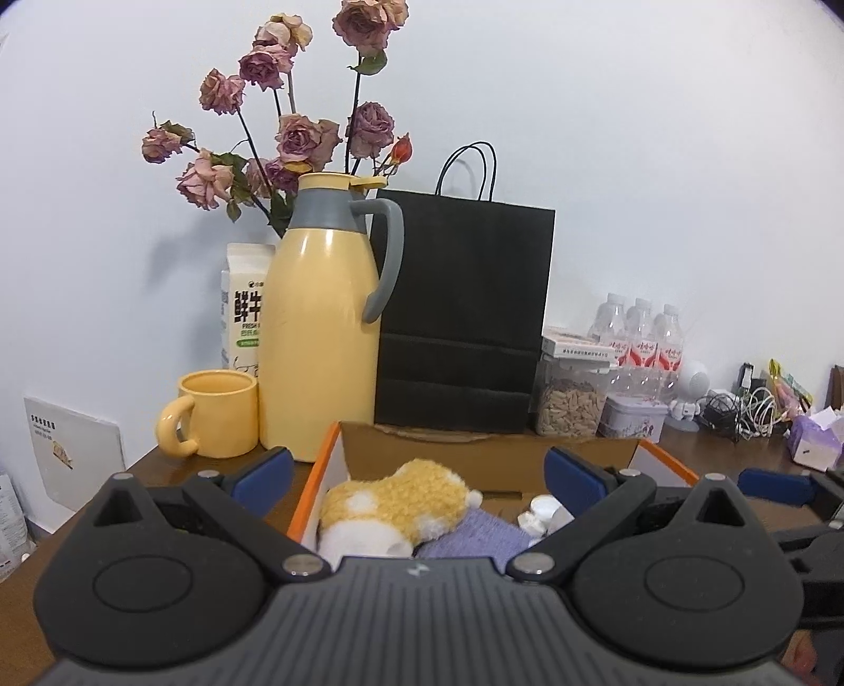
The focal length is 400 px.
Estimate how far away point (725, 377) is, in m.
0.676
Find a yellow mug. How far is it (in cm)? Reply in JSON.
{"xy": [211, 420], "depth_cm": 37.2}
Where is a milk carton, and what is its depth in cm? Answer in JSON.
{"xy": [246, 306], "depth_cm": 46.4}
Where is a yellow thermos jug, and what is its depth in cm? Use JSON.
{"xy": [322, 327], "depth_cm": 38.8}
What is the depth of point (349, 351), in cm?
40.4
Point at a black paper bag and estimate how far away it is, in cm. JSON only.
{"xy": [464, 317], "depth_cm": 53.8}
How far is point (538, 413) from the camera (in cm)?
56.6
